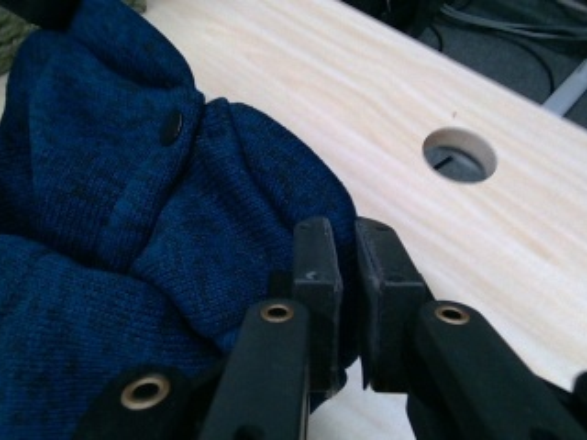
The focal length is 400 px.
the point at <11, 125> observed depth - 0.141m
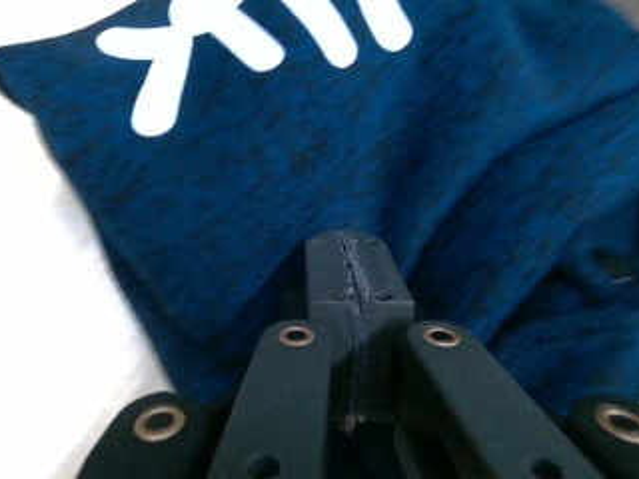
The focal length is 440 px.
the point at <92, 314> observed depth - 0.123m
